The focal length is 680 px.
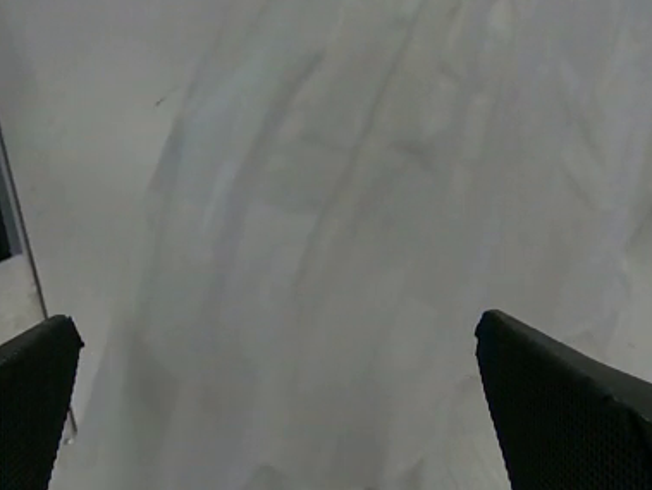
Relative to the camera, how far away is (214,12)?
0.504 metres

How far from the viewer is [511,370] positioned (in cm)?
12.8

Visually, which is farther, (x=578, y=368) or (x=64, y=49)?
(x=64, y=49)

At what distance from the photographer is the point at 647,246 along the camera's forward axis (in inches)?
16.05

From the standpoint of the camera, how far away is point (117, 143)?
1.526ft

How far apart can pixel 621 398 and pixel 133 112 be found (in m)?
0.434

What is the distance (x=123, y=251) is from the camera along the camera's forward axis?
0.432 metres

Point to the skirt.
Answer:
(408, 219)

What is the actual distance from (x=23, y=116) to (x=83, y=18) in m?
0.095

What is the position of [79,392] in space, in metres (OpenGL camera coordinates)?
(-0.147, -0.088, -0.397)

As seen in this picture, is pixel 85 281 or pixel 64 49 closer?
pixel 85 281

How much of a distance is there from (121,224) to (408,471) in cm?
23.6

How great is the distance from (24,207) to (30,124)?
2.67 inches

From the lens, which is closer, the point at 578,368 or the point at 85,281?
the point at 578,368

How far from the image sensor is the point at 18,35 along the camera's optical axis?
1.680 ft

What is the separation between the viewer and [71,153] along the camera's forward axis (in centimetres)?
46.5

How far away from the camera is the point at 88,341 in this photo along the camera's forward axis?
41.0 centimetres

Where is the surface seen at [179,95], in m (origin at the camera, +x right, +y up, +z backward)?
(-0.105, 0.107, -0.477)
